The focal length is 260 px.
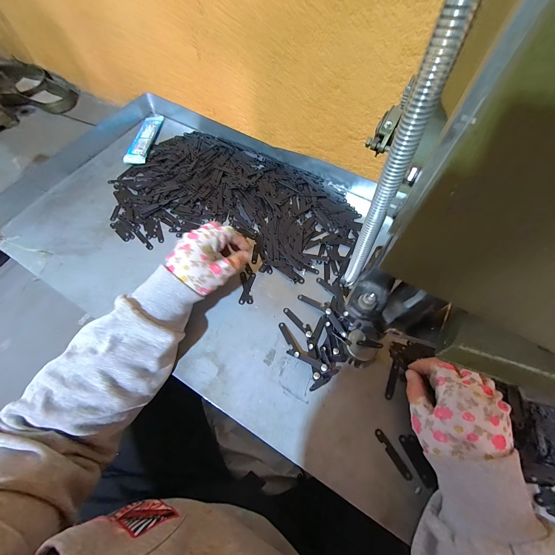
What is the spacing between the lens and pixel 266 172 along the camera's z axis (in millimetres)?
468

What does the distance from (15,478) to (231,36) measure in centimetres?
150.3

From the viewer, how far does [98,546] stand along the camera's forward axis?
0.188m

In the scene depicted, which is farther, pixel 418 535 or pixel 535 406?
pixel 535 406

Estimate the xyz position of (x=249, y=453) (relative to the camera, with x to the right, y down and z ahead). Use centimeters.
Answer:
(-5.8, 35.9, 53.1)

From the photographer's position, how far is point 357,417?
11.68 inches

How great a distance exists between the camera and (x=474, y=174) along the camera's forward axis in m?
0.074

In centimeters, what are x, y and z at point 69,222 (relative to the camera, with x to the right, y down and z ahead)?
(-35.1, -9.3, 43.8)

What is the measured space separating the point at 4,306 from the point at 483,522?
6.094 ft

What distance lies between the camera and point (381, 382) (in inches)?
12.59

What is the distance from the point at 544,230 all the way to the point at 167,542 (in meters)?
0.320

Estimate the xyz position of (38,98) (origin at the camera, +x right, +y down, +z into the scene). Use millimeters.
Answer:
(-1767, -1324, 1920)

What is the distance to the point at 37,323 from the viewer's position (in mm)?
1372

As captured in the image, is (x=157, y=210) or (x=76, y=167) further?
(x=76, y=167)

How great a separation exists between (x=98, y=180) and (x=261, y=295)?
392 millimetres

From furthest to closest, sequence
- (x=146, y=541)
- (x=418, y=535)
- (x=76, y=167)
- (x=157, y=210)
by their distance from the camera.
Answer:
(x=76, y=167), (x=157, y=210), (x=418, y=535), (x=146, y=541)

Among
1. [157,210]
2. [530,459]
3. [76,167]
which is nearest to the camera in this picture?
[530,459]

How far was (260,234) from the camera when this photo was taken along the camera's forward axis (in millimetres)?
420

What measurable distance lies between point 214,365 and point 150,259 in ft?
0.653

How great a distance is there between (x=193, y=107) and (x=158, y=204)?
133.4 cm

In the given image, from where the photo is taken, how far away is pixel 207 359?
33.6 centimetres

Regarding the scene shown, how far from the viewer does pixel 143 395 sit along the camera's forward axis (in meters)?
0.299
